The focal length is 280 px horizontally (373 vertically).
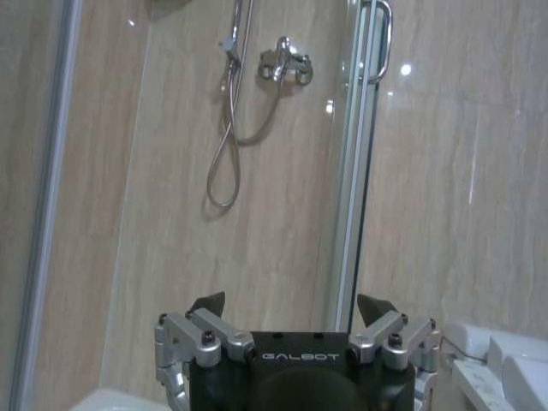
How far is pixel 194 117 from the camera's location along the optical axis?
3.454 ft

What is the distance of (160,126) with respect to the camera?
1059 millimetres

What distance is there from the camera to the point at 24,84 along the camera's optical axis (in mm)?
661

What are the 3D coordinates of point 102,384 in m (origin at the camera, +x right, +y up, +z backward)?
(-0.630, -0.478, -1.006)

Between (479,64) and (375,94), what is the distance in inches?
26.16

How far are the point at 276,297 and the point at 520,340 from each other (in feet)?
2.372

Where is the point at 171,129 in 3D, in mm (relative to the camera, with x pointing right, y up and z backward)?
(-395, 223, -1055)

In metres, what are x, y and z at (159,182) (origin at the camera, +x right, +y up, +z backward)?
(-0.436, 0.072, -1.043)

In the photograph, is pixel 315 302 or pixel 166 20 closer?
pixel 315 302

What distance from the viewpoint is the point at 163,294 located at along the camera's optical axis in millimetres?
1013

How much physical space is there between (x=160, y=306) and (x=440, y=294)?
3.269ft

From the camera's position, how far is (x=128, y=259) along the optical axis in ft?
3.379

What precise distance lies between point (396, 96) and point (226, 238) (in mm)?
735

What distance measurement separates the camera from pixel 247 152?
1030 millimetres

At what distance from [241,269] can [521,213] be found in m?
0.994

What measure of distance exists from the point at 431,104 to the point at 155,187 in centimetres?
104.4

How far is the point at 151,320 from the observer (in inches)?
39.63

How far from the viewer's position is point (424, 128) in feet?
3.320

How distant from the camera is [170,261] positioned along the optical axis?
101.9 cm
